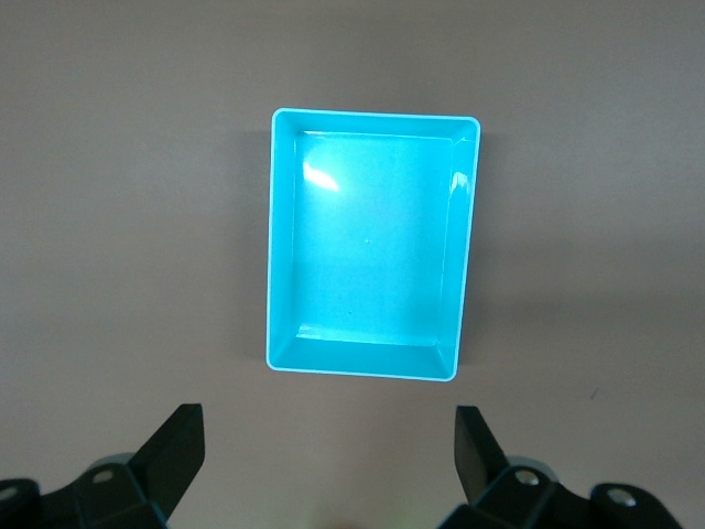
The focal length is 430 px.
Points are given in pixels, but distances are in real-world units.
Kindly provide the distance between the point at column 193, row 176 and the point at column 567, row 446. A rough figure will do. Say it as you would aloud.
Sixty-nine centimetres.
Can you see a blue container? Yes or no?
Yes.
